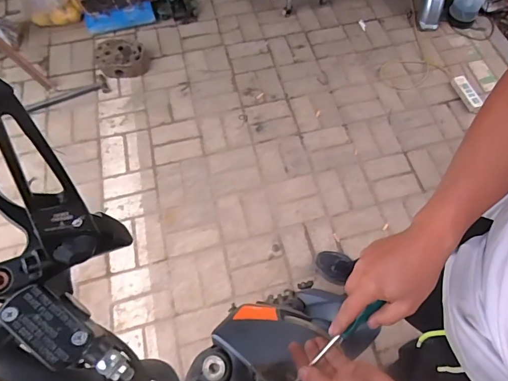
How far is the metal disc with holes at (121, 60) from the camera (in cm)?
169.0
